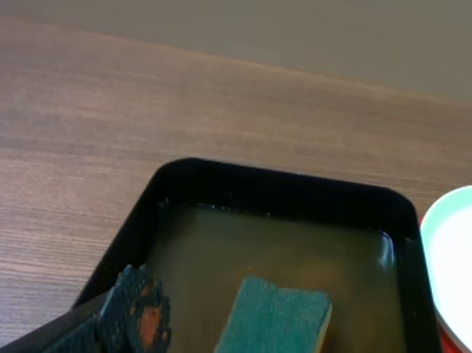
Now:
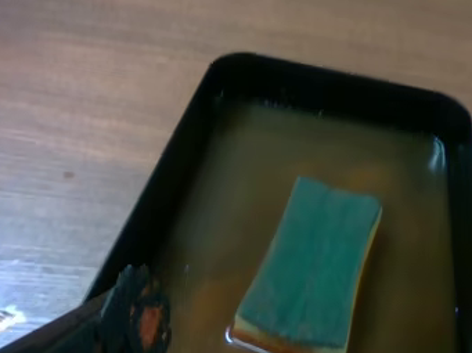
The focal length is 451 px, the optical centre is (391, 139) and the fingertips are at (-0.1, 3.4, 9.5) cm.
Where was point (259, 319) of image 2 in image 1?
out of view
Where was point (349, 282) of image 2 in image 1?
out of view
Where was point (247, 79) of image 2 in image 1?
[192, 185]
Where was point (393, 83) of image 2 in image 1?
[337, 181]
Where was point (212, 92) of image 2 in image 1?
[157, 198]
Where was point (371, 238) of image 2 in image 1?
[322, 336]
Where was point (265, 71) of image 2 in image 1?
[210, 175]
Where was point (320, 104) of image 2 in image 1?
[267, 206]
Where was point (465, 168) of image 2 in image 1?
[414, 260]
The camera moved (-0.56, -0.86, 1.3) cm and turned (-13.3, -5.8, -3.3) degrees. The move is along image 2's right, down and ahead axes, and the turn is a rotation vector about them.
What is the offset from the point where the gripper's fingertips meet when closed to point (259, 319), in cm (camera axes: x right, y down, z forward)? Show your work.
Same point in image 1: out of view, so can't triangulate
Depth ≈ 20.6 cm
Right of the camera = (x - centre x) × depth / focal length = (259 - 391) × 20.6 / 451 = -6.0 cm
Down from the camera = (y - centre y) × depth / focal length = (319 - 139) × 20.6 / 451 = 8.2 cm
Offset = (right, down, depth) - fingertips = (-6.0, 8.2, 20.6) - (-0.1, 3.4, 9.5) = (-5.9, 4.8, 11.1) cm
Between the fingers? no
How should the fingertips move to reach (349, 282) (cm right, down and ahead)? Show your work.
Same point in image 1: out of view, so can't triangulate
Depth ≈ 22.4 cm
Right of the camera = (x - centre x) × depth / focal length = (349 - 391) × 22.4 / 451 = -2.1 cm
Down from the camera = (y - centre y) × depth / focal length = (282 - 139) × 22.4 / 451 = 7.1 cm
Offset = (right, down, depth) - fingertips = (-2.1, 7.1, 22.4) - (-0.1, 3.4, 9.5) = (-2.0, 3.7, 12.9) cm
Between the fingers? no
